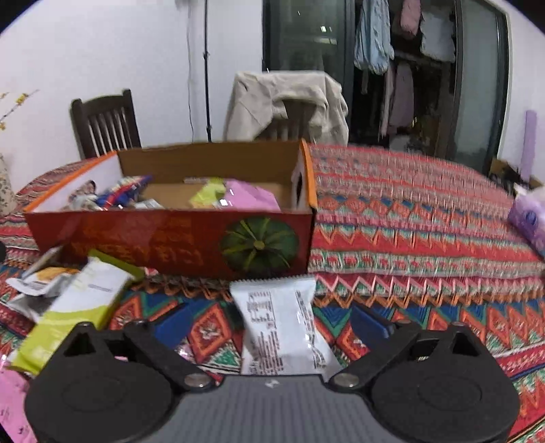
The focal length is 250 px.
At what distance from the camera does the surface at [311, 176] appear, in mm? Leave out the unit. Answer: 217
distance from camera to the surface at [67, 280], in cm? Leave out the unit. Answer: 16.1
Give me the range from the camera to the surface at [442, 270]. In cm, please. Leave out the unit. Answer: 22.0
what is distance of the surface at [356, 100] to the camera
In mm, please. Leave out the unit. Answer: 2571
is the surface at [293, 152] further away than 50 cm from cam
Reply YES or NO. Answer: NO
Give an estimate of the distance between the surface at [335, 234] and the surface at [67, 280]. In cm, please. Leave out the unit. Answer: 26.8
